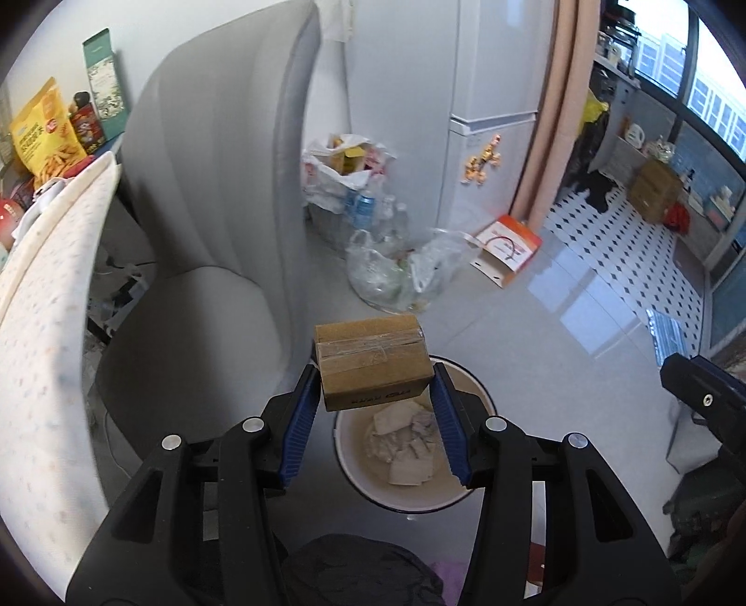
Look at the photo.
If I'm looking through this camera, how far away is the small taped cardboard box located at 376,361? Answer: That's 0.113 m.
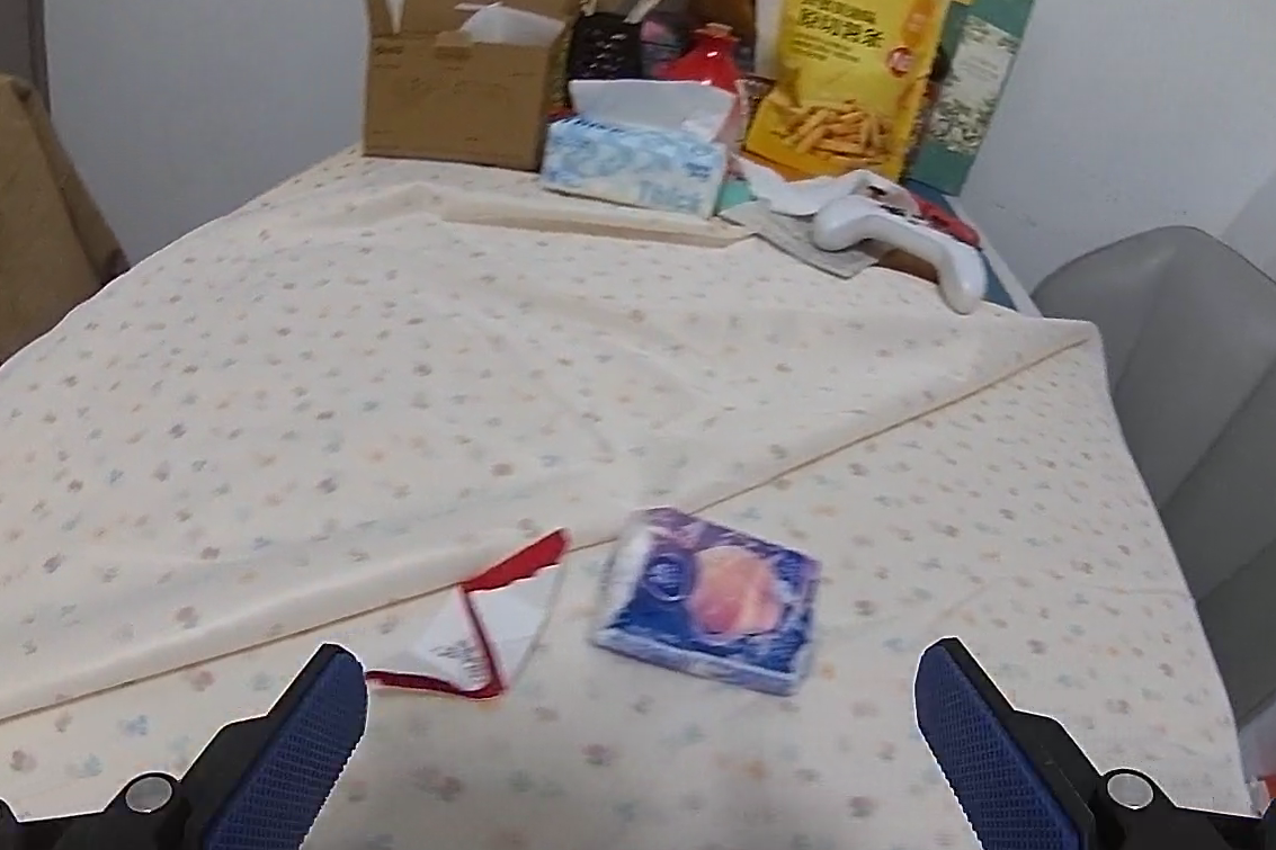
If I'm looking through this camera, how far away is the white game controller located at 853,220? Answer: That's 0.531 m.
